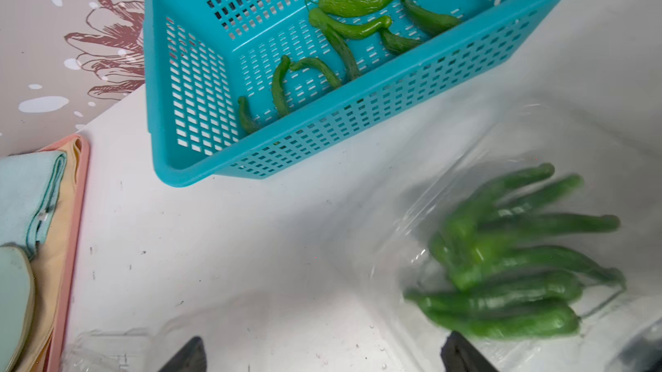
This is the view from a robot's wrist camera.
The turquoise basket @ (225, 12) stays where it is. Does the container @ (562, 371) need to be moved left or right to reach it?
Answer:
Left.
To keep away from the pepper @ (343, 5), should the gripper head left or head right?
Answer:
Left.
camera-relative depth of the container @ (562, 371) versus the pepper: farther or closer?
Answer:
Closer.
